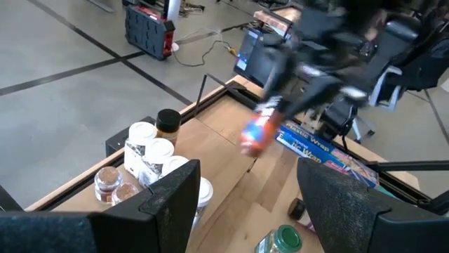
Query: In image terms, which way, left or right, should the gripper shift to go from the white-labelled jar at (142, 130) over to the green-lidded jar at (281, 242)?
Result: right
Query: If the image were mirrored left-to-right, which side would the green-lidded jar at (281, 242) be on relative to the white-labelled jar at (142, 130), left or right?
Result: left
Query: Picture a shutter sliding down over the image from the top. Which gets covered first: the white-labelled jar at (142, 130) or the green-lidded jar at (281, 242)?
Result: the white-labelled jar
